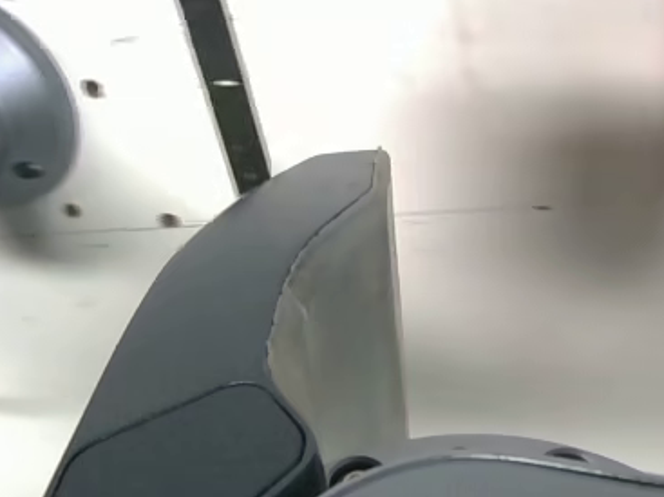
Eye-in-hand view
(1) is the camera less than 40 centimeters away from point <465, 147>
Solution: yes
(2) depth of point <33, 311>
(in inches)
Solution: 15.9 inches
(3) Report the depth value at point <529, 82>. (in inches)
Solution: 10.6 inches
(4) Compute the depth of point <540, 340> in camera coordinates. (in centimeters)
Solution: 33.8 centimeters
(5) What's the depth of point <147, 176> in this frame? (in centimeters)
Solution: 33.6 centimeters
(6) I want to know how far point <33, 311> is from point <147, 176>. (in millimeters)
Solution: 125 millimeters
